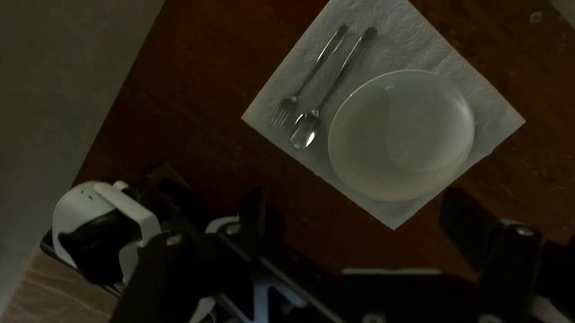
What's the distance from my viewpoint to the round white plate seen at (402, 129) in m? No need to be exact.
0.52 meters.
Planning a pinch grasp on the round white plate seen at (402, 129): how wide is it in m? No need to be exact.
0.21 meters.
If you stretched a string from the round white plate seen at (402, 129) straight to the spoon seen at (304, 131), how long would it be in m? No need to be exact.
0.15 meters.
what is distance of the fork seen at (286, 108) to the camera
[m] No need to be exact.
0.52 meters.
